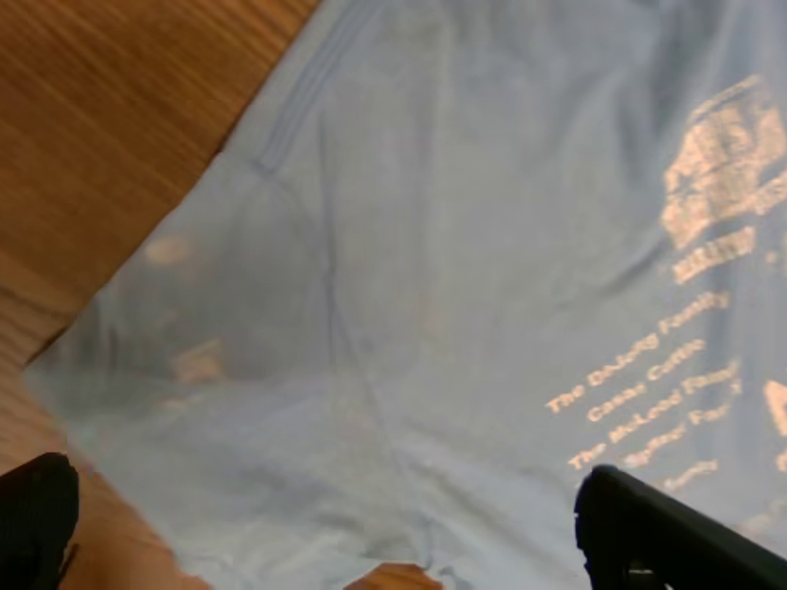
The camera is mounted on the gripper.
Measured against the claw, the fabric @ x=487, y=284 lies right.
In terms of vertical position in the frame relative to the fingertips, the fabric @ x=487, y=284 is further up.
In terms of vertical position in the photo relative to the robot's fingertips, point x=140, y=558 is further down.
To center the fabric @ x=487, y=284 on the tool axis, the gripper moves 0.07 meters right and 0.03 meters down.
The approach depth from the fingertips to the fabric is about 0.16 meters.
